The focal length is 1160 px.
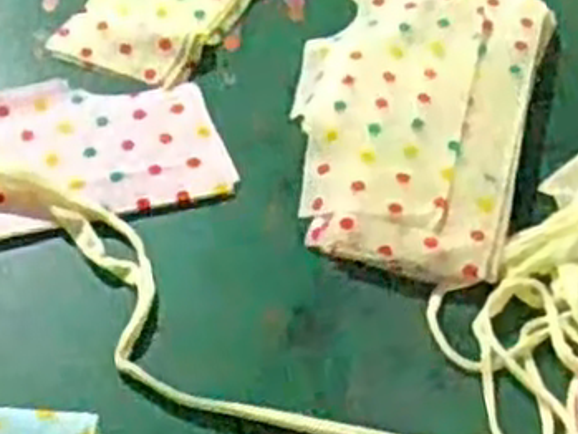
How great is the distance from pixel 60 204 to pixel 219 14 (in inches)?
9.28

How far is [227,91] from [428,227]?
201mm

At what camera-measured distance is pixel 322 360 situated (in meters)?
0.72

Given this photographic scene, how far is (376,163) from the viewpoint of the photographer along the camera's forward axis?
0.81 meters

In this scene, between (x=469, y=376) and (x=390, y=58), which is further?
(x=390, y=58)

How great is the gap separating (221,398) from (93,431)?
0.297 feet

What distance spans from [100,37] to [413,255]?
1.067 feet

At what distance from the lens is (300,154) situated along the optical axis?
0.84 m

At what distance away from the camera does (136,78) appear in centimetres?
89.2

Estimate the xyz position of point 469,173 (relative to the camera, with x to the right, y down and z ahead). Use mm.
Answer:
(124, -30, 809)

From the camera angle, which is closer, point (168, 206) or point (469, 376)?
point (469, 376)

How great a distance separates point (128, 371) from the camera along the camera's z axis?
2.344ft

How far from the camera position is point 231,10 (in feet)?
3.10

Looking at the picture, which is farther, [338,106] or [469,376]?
[338,106]

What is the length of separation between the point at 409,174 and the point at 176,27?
0.807 feet

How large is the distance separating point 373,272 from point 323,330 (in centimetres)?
5.8

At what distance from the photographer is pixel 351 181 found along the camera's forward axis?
802mm

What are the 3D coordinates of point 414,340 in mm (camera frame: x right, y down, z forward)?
(79, 78, 737)

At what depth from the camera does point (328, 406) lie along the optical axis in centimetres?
70.1

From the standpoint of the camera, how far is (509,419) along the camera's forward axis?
704 millimetres

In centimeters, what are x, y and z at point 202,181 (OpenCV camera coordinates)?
(-6.2, -2.5, 82.6)
